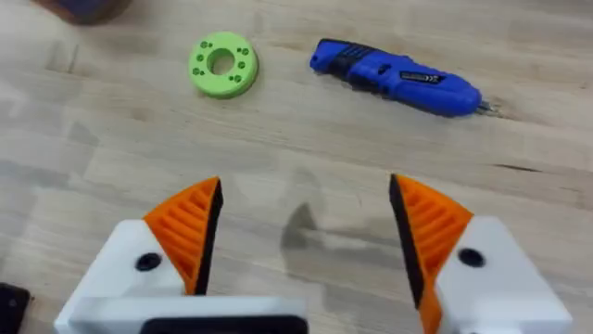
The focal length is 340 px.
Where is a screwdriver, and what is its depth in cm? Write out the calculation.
Pixel: (384, 73)
Edge pixels: (315, 51), (491, 107)
Size in pixels = sqrt((491 - 315)^2 + (107 - 51)^2) = 185 px
Actual size: about 22.7 cm
Depth = focal length * actual size / size in pixels = 340 * 22.7 / 185 = 41.7 cm
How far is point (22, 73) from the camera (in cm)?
49.1
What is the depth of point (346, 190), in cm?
41.7
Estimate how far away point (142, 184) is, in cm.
44.5
